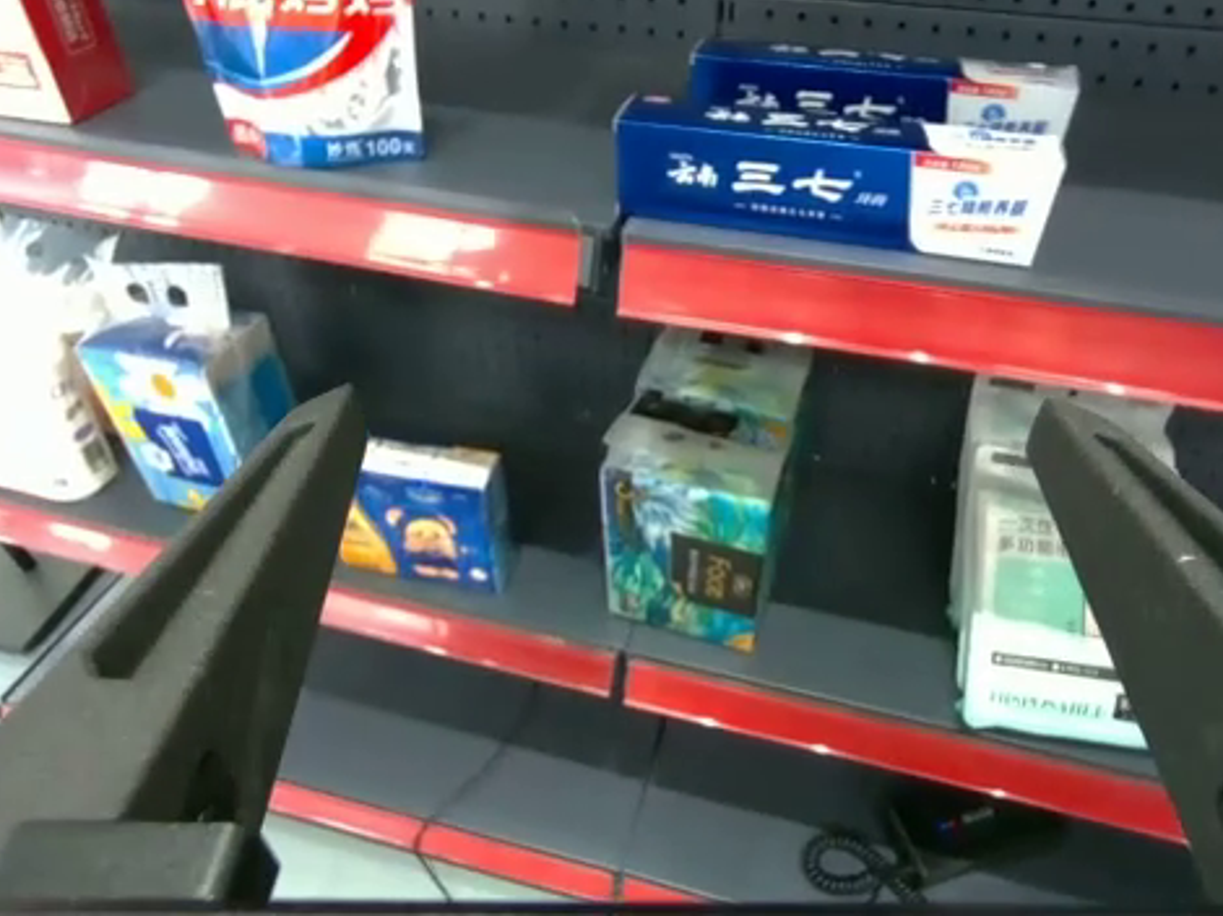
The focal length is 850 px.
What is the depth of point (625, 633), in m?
0.76
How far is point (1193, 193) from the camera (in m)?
0.52
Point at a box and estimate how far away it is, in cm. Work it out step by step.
Position in the image: (862, 84)
Opposite edges: (692, 72), (1076, 102)
Size in the image = √((1076 - 692)² + (102 - 72)²) = 385 px
Physical size ≈ 22.8 cm
Depth = focal length × physical size / size in the image = 850 × 22.8 / 385 = 50.3 cm
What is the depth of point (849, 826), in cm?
101.3
